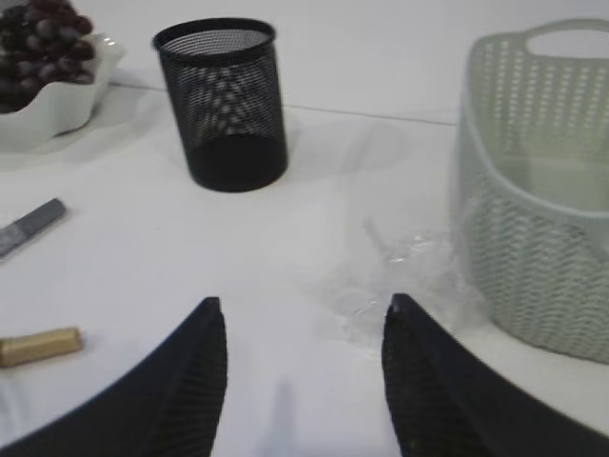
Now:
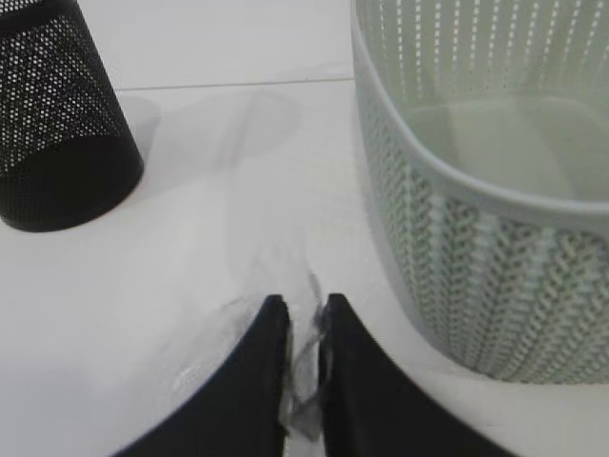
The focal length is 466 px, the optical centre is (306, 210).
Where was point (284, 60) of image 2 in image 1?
[402, 101]
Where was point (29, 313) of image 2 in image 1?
[209, 242]
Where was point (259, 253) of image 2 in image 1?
[366, 235]
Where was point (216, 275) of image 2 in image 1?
[334, 243]
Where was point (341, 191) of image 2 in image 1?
[432, 206]
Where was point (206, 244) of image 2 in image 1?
[328, 222]
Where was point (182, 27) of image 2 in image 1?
[322, 61]
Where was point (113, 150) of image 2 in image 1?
[275, 147]
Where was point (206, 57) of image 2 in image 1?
[339, 89]
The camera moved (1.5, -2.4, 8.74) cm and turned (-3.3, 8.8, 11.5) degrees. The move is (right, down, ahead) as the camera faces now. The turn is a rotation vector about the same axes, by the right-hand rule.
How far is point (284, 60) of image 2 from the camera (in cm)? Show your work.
Match in image 1: (402, 101)
Lens distortion: small
Corrected for the turn = (402, 101) rotated by (3.3, -8.8, -11.5) degrees = (304, 64)
Disparity in x = 304 - 284 = 20 px
Pixels from centre = 304 - 306 = -2 px
Depth = (focal length * move right - pixels from centre * move ahead) / disparity = (466 * 1.5 - (-2) * 8.74) / 20 = (699 - (-17.48)) / 20 = 716.48 / 20 = 35.8 cm
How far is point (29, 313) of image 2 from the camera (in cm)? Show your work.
Match in image 1: (209, 242)
Lens distortion: small
Corrected for the turn = (209, 242) rotated by (3.3, -8.8, -11.5) degrees = (138, 243)
Disparity in x = 138 - 29 = 109 px
Pixels from centre = 138 - 306 = -168 px
Depth = (focal length * move right - pixels from centre * move ahead) / disparity = (466 * 1.5 - (-168) * 8.74) / 109 = (699 - (-1468.32)) / 109 = 2167.32 / 109 = 19.9 cm
